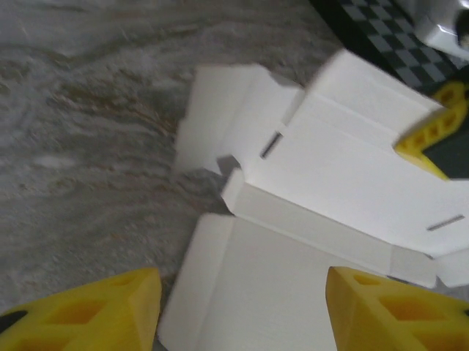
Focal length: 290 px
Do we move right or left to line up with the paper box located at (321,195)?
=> Right
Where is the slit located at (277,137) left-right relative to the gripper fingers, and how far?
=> Right: 3.0 centimeters
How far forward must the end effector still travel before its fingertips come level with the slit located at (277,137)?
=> ~16.5 centimeters
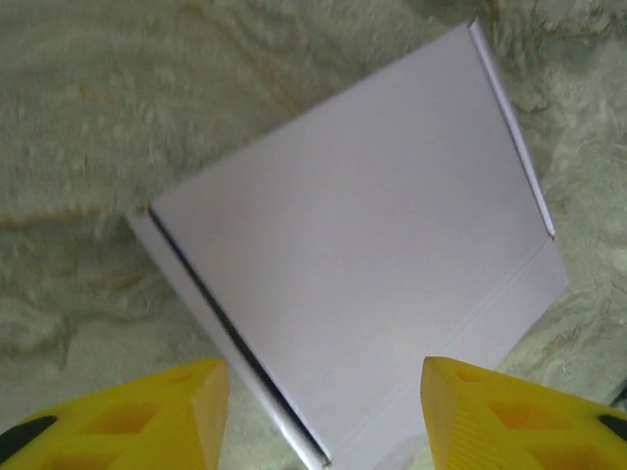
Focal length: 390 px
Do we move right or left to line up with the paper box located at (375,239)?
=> Right
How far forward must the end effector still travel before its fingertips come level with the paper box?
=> ~9.5 centimeters
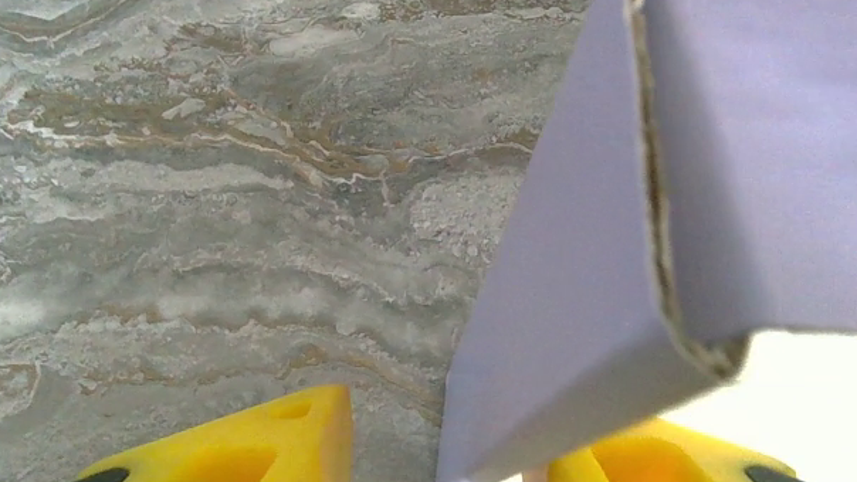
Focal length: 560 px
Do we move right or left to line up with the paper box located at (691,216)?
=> Right
